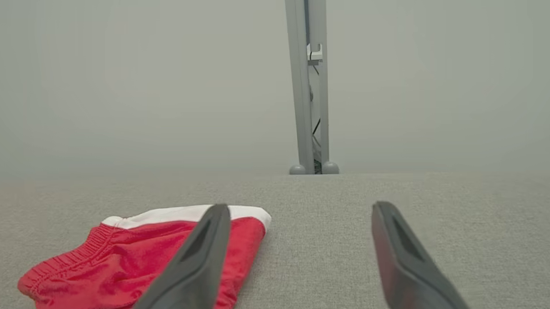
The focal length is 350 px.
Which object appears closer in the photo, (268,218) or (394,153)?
(268,218)

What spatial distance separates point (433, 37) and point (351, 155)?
29.1cm

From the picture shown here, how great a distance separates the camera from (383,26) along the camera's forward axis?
0.682 meters

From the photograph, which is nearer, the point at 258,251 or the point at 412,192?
the point at 258,251

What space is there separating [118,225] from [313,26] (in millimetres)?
534

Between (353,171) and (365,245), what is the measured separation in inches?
19.33

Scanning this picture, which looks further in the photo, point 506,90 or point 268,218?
point 506,90

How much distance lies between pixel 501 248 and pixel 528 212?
3.62 inches

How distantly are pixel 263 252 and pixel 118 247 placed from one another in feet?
0.431

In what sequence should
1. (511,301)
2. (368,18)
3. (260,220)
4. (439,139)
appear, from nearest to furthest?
(511,301), (260,220), (368,18), (439,139)

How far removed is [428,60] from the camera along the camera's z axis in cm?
69.2

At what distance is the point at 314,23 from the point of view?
70.3 cm

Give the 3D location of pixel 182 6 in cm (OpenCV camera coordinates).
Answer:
(-17.7, -28.4, 71.3)

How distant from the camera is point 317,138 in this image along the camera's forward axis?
0.810 m

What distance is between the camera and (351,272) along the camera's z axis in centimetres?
31.2

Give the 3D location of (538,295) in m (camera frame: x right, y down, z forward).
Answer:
(0.223, 0.119, 0.274)

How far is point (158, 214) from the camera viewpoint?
35.6 centimetres

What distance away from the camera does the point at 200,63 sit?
75.6cm

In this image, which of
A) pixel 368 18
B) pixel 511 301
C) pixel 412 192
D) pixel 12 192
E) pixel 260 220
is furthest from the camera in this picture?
pixel 368 18

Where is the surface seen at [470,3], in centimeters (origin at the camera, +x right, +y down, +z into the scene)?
(35.6, -27.6, 63.9)

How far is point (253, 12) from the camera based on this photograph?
703 millimetres

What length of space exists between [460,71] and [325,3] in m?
0.296

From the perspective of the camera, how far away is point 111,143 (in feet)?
2.815
